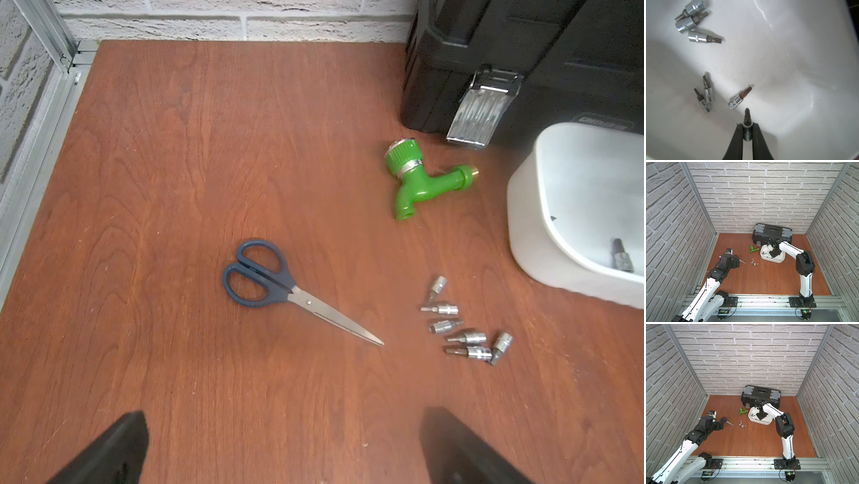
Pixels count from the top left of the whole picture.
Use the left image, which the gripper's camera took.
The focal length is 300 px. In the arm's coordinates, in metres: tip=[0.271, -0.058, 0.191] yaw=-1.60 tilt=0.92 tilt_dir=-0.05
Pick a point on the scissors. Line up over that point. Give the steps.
Scissors: pixel (282, 291)
Spot straight below the gripper: (282, 411)
Offset right in the picture ≈ 0.000 m
Offset up in the picture ≈ 0.099 m
Picture right, in the arm's axes = (cos(yaw), sin(yaw)) = (cos(-1.60), sin(-1.60)) = (-0.029, -1.000)
Picture up, in the arm's axes = (-sin(yaw), cos(yaw)) = (1.000, -0.029)
Move = offset right × picture right + offset up × picture up = 0.000 × (-0.029, -1.000) + 0.099 × (1.000, -0.029) = (0.099, -0.003) m
New position = tip + move = (0.271, -0.058) + (0.099, -0.003) = (0.370, -0.061) m
Distance to move = √(0.099² + (-0.003)²) = 0.099 m
Lined up to begin with (within 0.02 m)? 0.099 ≥ 0.02, so no
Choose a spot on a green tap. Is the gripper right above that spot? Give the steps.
Green tap: pixel (419, 182)
Spot straight below the gripper: (282, 411)
Offset right in the picture ≈ 0.153 m
Offset up in the picture ≈ 0.212 m
Picture right, in the arm's axes = (cos(yaw), sin(yaw)) = (cos(-1.60), sin(-1.60)) = (-0.029, -1.000)
Picture up, in the arm's axes = (-sin(yaw), cos(yaw)) = (1.000, -0.029)
Move = offset right × picture right + offset up × picture up = 0.153 × (-0.029, -1.000) + 0.212 × (1.000, -0.029) = (0.208, -0.159) m
New position = tip + move = (0.271, -0.058) + (0.208, -0.159) = (0.479, -0.217) m
Distance to move = √(0.208² + (-0.159)²) = 0.262 m
Lined up (within 0.02 m)? 0.262 ≥ 0.02, so no
